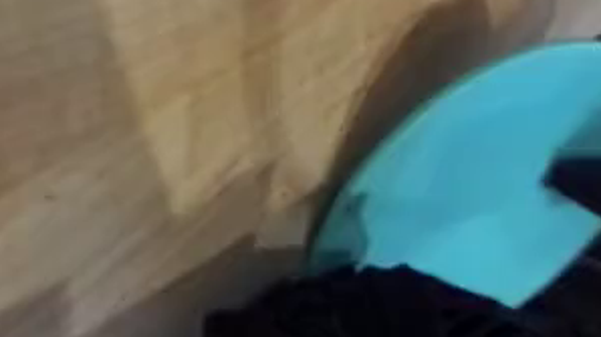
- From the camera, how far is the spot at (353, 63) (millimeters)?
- 174 millimeters
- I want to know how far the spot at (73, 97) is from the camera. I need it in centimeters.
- 10.0 centimeters
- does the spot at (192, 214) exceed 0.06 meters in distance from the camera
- Yes
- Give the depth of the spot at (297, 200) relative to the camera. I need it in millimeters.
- 177 millimeters
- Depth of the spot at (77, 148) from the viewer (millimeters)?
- 105 millimeters
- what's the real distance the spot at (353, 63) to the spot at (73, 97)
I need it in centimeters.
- 8.6 centimeters
